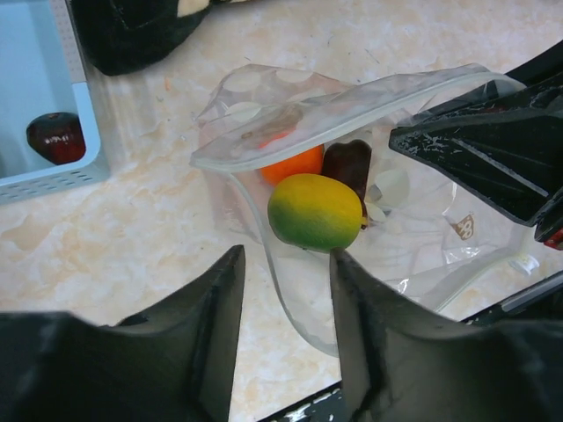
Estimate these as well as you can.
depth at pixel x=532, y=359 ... 3.1 centimetres
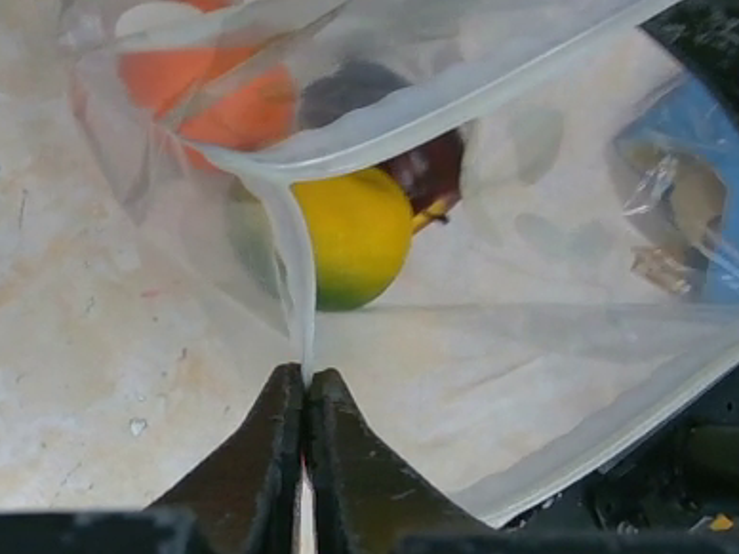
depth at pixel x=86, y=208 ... 36.0 centimetres
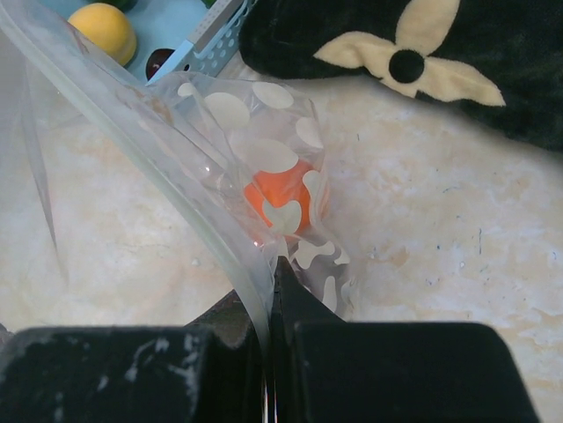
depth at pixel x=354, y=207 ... 33.8 centimetres
